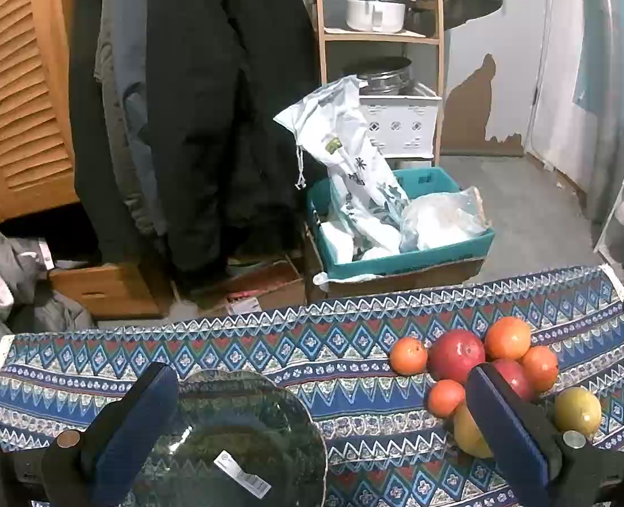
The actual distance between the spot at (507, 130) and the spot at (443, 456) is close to 1.853 m.
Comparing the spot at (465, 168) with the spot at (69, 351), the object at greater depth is the spot at (465, 168).
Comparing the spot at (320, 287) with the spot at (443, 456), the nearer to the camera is the spot at (443, 456).
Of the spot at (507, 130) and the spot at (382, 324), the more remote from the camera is the spot at (507, 130).
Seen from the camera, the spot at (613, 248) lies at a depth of 1.015 m.
